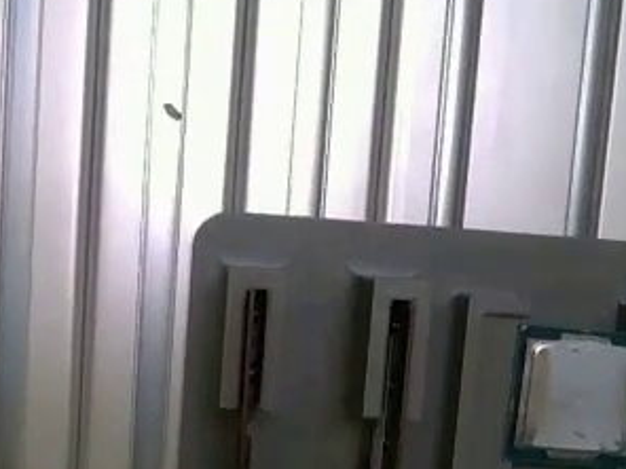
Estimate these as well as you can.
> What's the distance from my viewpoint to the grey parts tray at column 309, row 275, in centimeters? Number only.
22.7
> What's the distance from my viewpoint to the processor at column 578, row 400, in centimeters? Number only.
22.7
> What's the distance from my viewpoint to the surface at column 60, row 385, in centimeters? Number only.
22.7
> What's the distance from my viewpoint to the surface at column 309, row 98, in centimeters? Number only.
23.8
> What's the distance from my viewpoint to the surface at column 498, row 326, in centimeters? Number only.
22.8
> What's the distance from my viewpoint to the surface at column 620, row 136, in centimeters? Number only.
25.0
